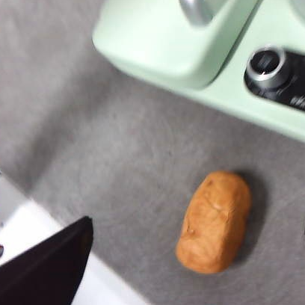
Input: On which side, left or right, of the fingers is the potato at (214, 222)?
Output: It's right for the potato at (214, 222).
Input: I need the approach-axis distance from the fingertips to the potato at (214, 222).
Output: Around 138 mm forward.
